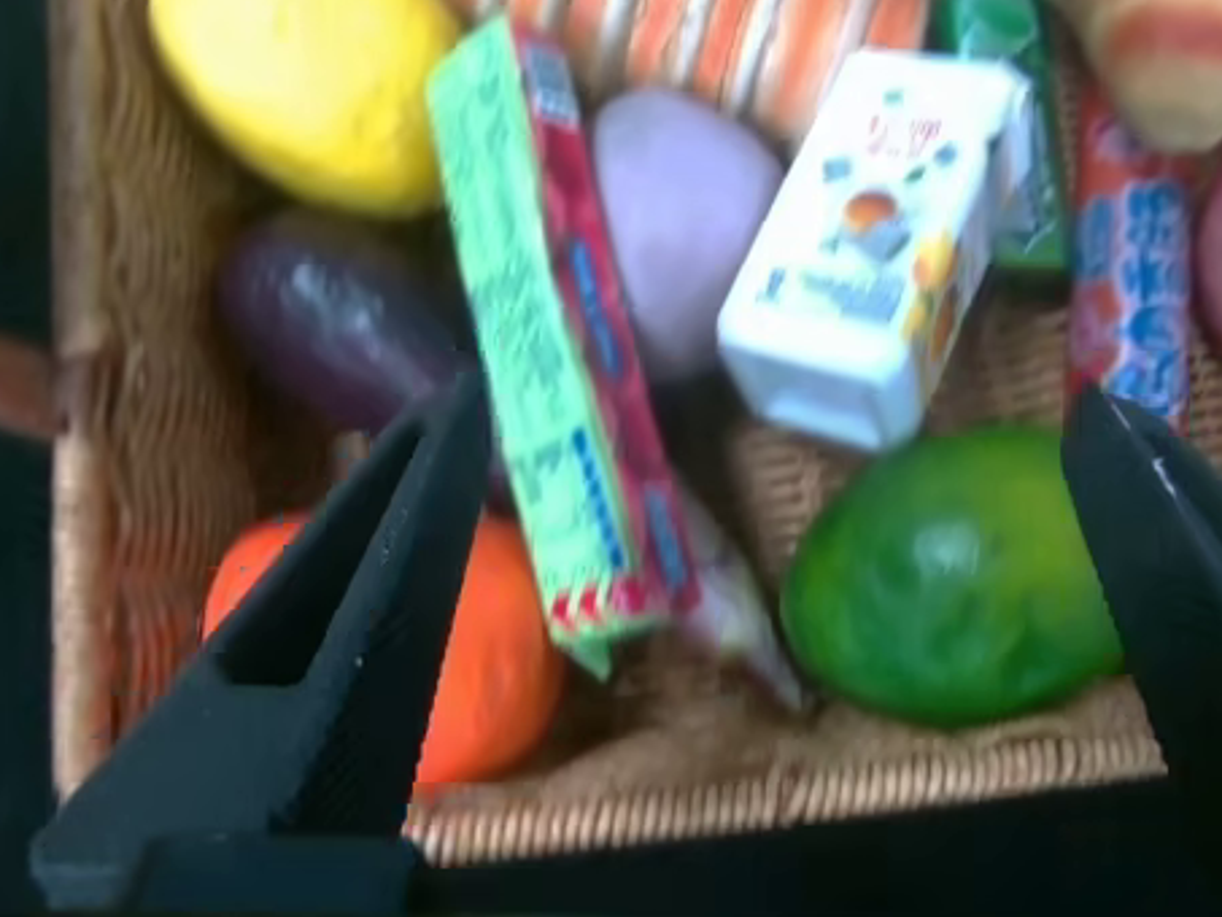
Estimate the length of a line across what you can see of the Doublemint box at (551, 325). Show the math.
Real size ≈ 13.0 cm
Edge pixels: (476, 30), (630, 631)
Size in pixels = √((630 - 476)² + (631 - 30)²) = 620 px
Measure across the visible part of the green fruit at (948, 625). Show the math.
Real size ≈ 5.8 cm
Edge pixels: (896, 454), (978, 725)
Size in pixels = √((978 - 896)² + (725 - 454)²) = 283 px
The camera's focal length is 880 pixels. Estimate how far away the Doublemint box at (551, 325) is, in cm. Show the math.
Depth = focal length × real size / size in pixels = 880 × 13.0 / 620 = 18.5 cm
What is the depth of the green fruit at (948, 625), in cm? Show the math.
Depth = focal length × real size / size in pixels = 880 × 5.8 / 283 = 18.0 cm
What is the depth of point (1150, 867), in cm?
22.9
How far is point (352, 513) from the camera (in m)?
0.103
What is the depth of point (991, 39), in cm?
23.0
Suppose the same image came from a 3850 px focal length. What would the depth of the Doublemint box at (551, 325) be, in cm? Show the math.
Depth = focal length × real size / size in pixels = 3850 × 13.0 / 620 = 80.7 cm
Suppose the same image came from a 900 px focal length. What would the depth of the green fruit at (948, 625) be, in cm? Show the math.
Depth = focal length × real size / size in pixels = 900 × 5.8 / 283 = 18.4 cm
